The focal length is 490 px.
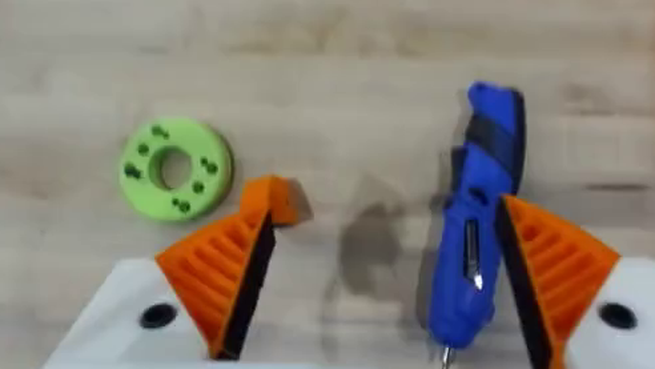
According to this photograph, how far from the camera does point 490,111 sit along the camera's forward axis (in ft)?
1.166

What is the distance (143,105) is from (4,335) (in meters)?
0.227

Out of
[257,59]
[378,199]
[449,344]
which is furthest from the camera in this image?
[257,59]

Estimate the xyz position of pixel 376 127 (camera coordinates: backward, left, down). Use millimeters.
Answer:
(-403, -41, -48)

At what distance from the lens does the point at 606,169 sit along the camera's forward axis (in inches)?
14.52

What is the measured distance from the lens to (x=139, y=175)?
411 millimetres

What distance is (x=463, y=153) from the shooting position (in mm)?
360

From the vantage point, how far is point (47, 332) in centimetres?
43.4

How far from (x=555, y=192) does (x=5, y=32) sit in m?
0.501

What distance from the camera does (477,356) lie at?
37.3 cm

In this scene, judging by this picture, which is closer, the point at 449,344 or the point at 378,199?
the point at 449,344

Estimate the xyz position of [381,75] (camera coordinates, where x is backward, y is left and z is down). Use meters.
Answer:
(-0.407, -0.046, -0.092)

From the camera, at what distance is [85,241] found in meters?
0.435

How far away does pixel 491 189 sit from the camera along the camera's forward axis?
1.131 feet

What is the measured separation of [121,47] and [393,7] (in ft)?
0.792

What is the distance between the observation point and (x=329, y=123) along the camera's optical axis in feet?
1.346

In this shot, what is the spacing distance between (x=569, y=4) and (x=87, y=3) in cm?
42.1

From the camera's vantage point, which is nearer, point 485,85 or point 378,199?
point 485,85

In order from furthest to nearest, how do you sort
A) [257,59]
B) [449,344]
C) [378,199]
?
1. [257,59]
2. [378,199]
3. [449,344]

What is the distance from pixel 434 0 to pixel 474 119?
0.117 metres

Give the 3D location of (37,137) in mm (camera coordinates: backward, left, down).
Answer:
(-452, 252, -41)

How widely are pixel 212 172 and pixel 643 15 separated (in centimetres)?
37.6
